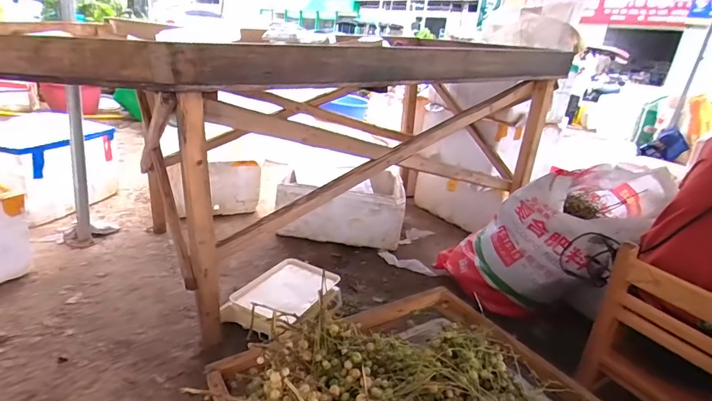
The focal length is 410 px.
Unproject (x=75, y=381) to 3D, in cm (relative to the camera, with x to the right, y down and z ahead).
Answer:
(-69.9, 45.1, 101.7)

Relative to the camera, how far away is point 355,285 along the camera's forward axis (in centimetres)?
152.3

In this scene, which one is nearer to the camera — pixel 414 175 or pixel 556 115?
pixel 556 115

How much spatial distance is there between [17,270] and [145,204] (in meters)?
0.615

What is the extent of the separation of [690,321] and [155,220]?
1738mm

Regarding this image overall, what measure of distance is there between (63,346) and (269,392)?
2.902 feet

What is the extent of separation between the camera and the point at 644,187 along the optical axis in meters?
1.281

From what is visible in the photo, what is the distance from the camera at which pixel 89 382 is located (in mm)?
1013

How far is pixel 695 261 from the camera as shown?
87.6 cm

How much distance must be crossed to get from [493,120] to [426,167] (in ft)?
2.195

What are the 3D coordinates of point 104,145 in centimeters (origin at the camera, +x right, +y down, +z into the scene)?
(-112.2, -24.3, 181.6)

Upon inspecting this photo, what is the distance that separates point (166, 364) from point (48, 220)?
0.993 m

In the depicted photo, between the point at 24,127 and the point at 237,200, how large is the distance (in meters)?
1.108

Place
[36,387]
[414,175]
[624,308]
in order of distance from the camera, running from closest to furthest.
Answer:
[624,308] → [36,387] → [414,175]

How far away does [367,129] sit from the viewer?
1943 mm

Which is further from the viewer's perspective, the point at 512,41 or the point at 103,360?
the point at 512,41

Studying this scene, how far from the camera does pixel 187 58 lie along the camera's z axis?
841 millimetres

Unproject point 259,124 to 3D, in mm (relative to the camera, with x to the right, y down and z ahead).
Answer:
(-259, -205, 1098)

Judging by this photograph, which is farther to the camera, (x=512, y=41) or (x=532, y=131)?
(x=512, y=41)

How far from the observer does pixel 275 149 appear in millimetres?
2510

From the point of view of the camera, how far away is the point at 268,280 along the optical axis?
1.318 m

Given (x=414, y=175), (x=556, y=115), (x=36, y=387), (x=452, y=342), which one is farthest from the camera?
(x=414, y=175)

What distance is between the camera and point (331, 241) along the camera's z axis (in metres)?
1.824
